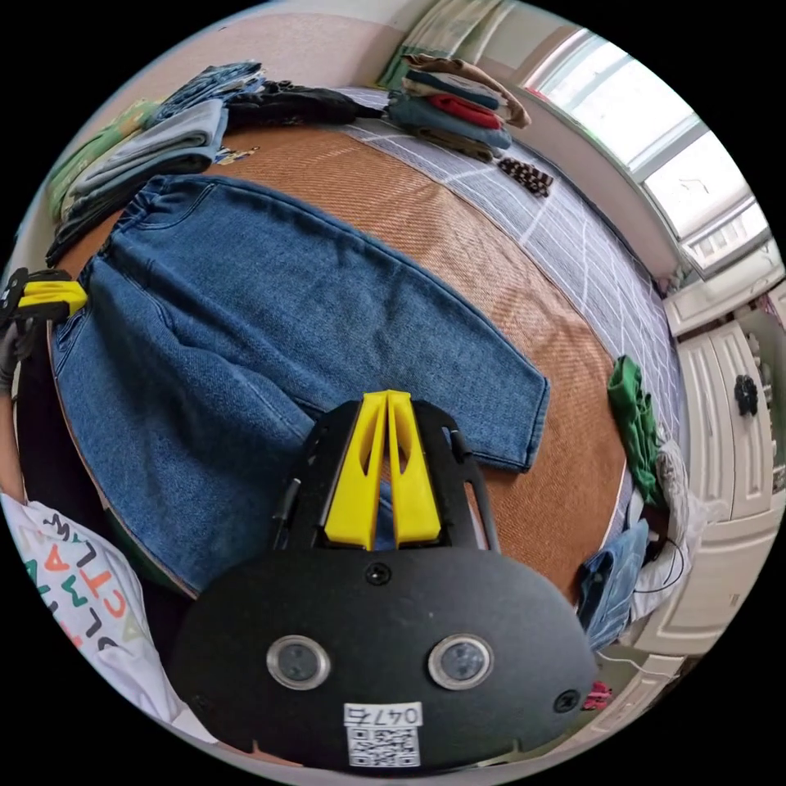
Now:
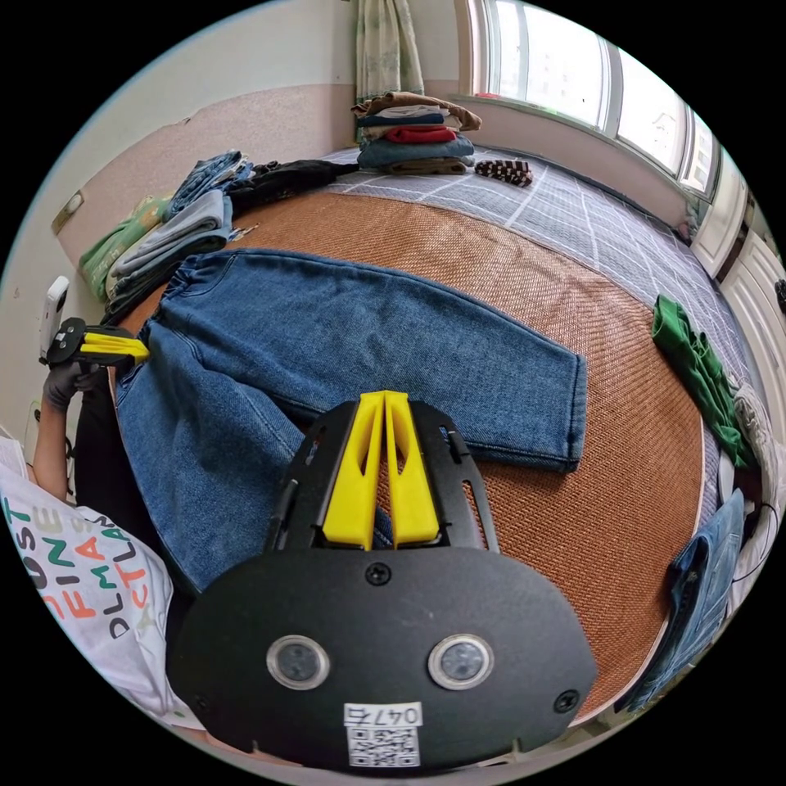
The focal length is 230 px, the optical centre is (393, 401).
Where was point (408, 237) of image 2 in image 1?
[433, 228]
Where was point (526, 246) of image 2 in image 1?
[534, 273]
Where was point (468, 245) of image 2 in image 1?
[487, 257]
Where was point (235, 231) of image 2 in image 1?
[222, 151]
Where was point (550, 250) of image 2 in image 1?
[551, 282]
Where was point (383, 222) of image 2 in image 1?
[406, 197]
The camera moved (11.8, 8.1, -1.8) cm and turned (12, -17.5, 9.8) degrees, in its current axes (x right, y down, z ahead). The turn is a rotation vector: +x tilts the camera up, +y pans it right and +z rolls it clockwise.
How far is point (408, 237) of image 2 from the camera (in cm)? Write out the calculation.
Same point in image 1: (433, 228)
Lens distortion: too large to triangulate
Depth ≈ 45.9 cm
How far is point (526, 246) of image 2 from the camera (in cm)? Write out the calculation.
Same point in image 1: (534, 273)
Lens distortion: too large to triangulate
Depth ≈ 45.5 cm
